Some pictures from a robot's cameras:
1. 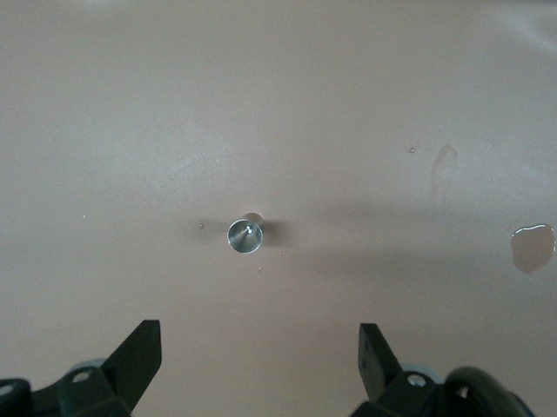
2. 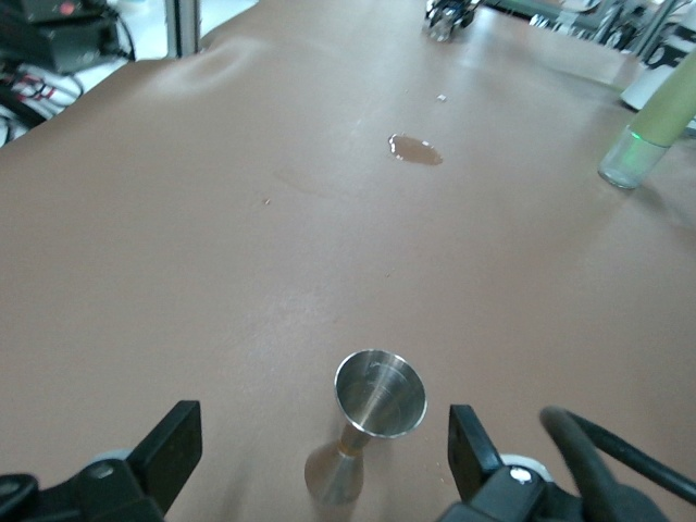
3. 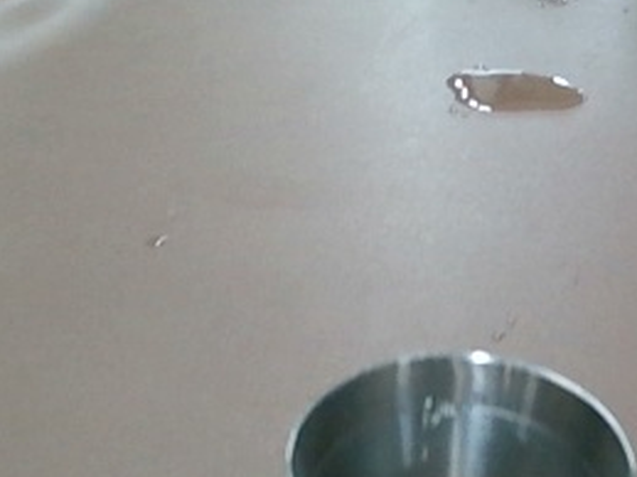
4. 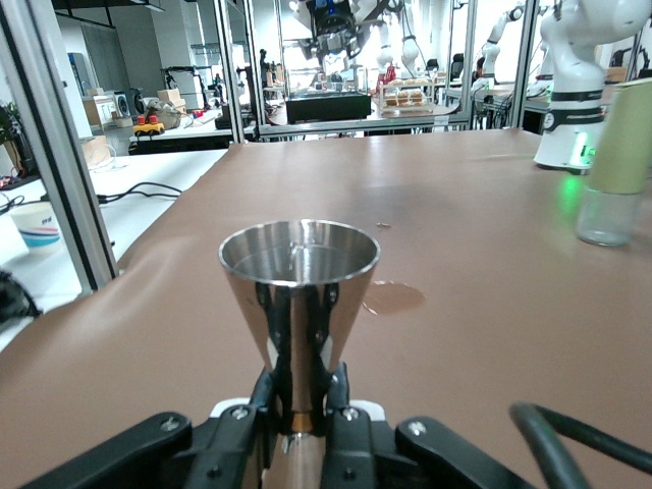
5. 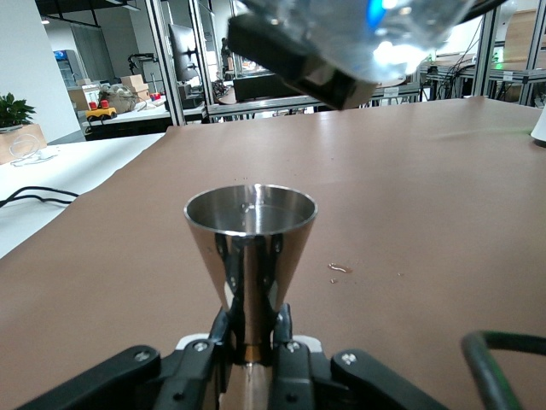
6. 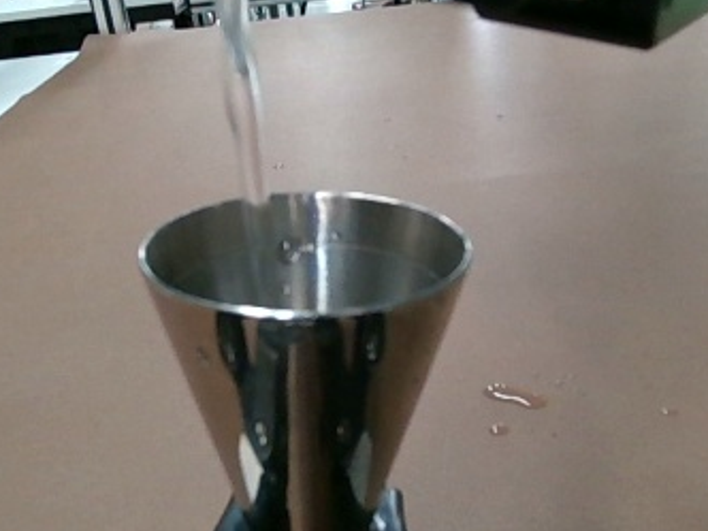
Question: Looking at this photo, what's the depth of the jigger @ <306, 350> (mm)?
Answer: Approx. 96 mm

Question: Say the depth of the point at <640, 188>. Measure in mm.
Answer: Approx. 546 mm

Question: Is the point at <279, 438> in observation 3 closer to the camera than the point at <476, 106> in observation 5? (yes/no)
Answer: Yes

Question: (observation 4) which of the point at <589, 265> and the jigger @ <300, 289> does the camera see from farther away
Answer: The point at <589, 265>

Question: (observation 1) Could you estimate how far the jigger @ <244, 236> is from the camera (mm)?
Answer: Approx. 478 mm

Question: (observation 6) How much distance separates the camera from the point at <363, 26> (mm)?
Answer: Approx. 1172 mm

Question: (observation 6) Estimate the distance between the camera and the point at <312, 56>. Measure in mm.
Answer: Approx. 1018 mm

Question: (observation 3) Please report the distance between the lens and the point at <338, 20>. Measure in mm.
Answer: Approx. 752 mm

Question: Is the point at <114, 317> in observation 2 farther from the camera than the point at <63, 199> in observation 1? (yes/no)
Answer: No

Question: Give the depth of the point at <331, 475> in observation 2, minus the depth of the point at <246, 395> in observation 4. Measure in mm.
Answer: -82 mm

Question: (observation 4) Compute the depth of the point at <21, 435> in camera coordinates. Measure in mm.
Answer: Approx. 337 mm

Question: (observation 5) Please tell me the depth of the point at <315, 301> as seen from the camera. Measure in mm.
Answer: Approx. 324 mm

